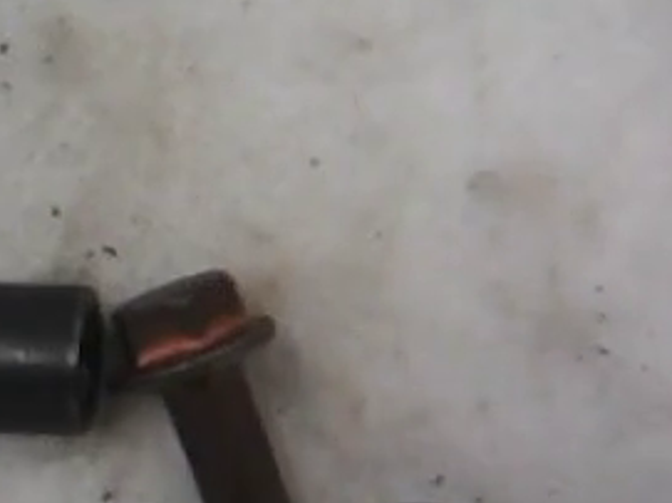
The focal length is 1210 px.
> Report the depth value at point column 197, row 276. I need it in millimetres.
139 millimetres
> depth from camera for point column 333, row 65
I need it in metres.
0.149 metres
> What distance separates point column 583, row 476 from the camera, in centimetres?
15.1 centimetres
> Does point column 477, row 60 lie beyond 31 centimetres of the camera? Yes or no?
no
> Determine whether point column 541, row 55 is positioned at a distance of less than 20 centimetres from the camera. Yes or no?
yes
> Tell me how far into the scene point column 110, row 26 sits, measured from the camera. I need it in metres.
0.148 metres
